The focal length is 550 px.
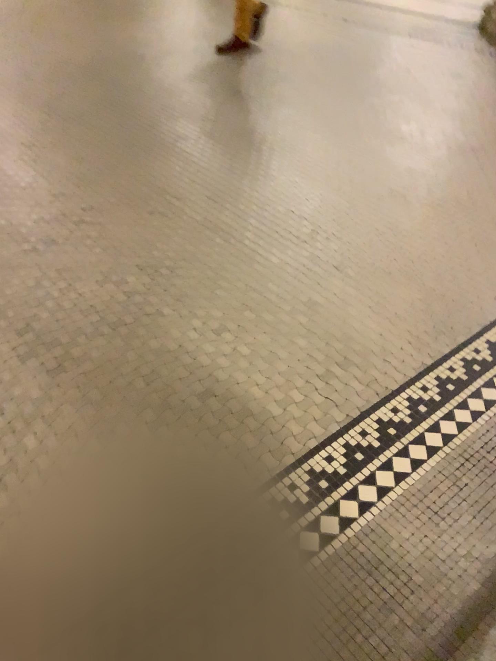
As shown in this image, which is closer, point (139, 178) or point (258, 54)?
point (139, 178)

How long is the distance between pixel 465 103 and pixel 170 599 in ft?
11.3

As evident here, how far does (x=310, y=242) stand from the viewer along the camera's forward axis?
2152 mm

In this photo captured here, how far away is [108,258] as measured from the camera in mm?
2068

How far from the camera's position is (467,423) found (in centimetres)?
144

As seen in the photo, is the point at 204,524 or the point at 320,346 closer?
the point at 204,524

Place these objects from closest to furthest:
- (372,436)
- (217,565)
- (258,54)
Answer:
(217,565), (372,436), (258,54)

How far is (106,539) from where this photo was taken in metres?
1.21

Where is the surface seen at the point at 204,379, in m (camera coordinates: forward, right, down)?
(1.57, -0.12, 0.16)

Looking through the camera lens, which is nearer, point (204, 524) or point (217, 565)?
point (217, 565)

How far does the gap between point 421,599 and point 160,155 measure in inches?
93.9

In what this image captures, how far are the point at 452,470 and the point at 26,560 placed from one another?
993 mm

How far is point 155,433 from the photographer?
56.2 inches

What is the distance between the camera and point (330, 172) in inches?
104

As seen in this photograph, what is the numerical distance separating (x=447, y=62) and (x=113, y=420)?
3.73m

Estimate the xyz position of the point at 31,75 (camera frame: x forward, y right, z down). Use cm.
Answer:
(382, -150, -173)

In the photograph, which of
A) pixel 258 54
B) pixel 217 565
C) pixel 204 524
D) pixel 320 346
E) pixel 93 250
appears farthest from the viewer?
pixel 258 54

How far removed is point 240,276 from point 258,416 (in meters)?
0.65

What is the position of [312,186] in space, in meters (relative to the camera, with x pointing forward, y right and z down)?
(2.55, 0.30, -0.64)

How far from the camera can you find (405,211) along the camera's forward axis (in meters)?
2.36

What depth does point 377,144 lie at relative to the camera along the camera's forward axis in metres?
2.92

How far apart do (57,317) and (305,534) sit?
1073 millimetres

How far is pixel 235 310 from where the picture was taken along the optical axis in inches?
71.6
